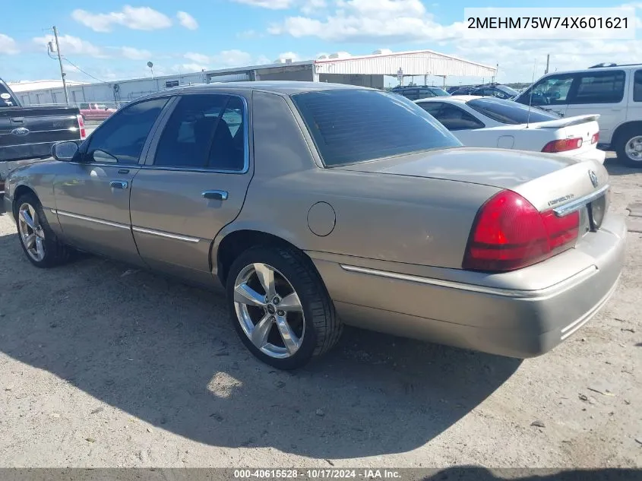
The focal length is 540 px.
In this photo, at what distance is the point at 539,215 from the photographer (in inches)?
93.9

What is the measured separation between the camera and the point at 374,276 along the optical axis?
8.59 ft

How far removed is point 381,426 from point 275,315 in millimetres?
897

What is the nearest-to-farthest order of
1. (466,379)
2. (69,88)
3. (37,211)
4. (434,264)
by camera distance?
1. (434,264)
2. (466,379)
3. (37,211)
4. (69,88)

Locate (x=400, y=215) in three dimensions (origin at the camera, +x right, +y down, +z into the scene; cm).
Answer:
(37, -12, 250)

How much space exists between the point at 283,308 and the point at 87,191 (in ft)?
6.98

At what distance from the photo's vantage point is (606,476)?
2.28 meters

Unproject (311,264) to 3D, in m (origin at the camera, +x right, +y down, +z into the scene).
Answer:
(-0.05, 0.13, 2.92)

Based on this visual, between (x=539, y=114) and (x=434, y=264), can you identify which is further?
(x=539, y=114)

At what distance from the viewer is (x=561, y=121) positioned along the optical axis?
668 cm

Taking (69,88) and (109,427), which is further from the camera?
(69,88)

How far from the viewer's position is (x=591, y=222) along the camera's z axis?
282 centimetres

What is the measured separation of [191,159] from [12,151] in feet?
17.1

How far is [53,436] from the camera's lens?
2.69 metres

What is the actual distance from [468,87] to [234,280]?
26.1 meters

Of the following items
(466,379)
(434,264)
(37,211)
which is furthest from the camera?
(37,211)

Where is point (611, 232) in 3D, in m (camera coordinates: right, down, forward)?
(1.59, -0.05, 2.94)

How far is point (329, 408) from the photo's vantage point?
283 centimetres

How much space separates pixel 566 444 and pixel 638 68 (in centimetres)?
904

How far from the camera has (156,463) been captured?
2.47 metres

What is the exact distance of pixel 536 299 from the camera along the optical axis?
2.27 meters

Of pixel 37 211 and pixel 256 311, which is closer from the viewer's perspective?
pixel 256 311

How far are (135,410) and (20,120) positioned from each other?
6181 millimetres
